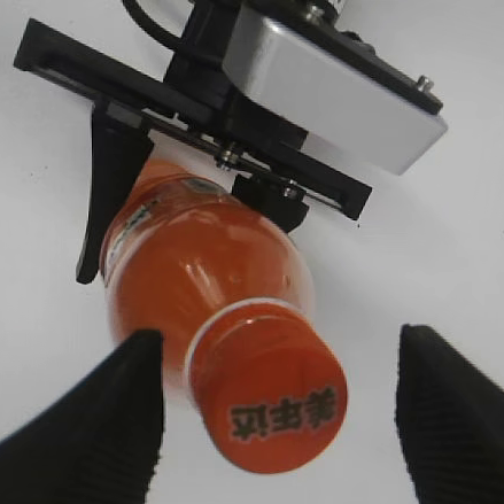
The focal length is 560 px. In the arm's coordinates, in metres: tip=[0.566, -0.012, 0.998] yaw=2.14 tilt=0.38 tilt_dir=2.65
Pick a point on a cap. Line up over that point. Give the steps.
Cap: at (278, 415)
Where the gripper would land: (285, 372)
Offset right in the picture: about -0.006 m
Offset up in the picture: about -0.002 m
Picture right, in the arm's axes = (cos(yaw), sin(yaw)) = (cos(2.14), sin(2.14)) = (-0.539, 0.842)
Picture up, in the arm's axes = (-sin(yaw), cos(yaw)) = (-0.842, -0.539)
Move = offset right * picture right + offset up * picture up = -0.006 * (-0.539, 0.842) + (-0.002) * (-0.842, -0.539) = (0.005, -0.004) m
New position = tip + move = (0.566, -0.012) + (0.005, -0.004) = (0.571, -0.016) m
Length of the move = sqrt(0.005^2 + (-0.004)^2) = 0.006 m
Lined up before moving (within 0.02 m)? 0.006 < 0.02, so yes
